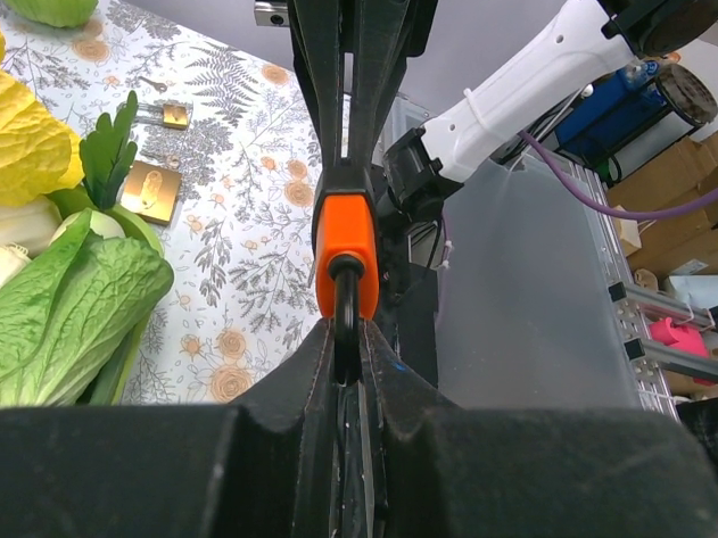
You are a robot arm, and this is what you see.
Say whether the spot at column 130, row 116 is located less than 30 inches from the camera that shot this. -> Yes.
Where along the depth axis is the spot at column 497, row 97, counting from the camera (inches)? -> About 16.9 inches.
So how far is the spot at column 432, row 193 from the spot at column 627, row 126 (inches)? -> About 92.2 inches.
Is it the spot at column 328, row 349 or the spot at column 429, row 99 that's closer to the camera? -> The spot at column 328, row 349.
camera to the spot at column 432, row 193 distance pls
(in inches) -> About 19.8 inches.
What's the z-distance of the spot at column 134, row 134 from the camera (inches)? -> About 19.8 inches.
